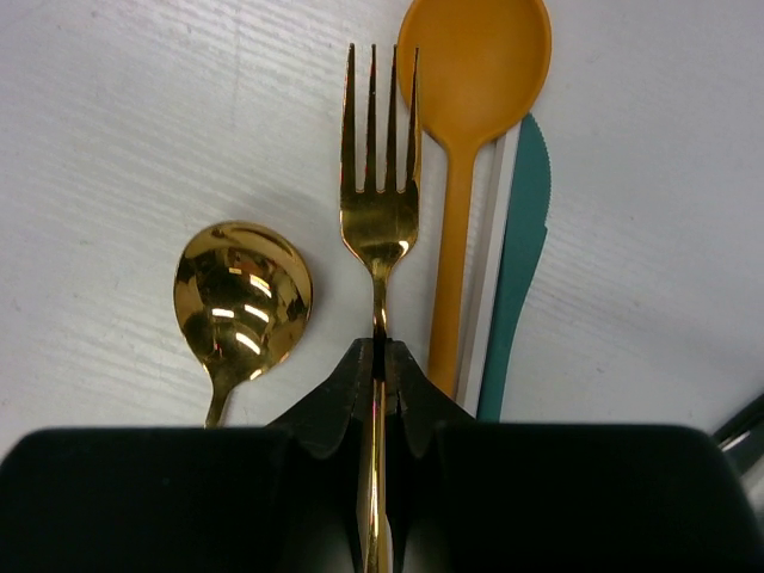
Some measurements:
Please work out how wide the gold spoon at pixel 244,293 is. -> 3.7 cm.
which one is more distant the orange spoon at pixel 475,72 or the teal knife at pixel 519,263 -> The teal knife.
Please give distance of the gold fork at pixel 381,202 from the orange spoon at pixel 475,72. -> 4.3 cm.
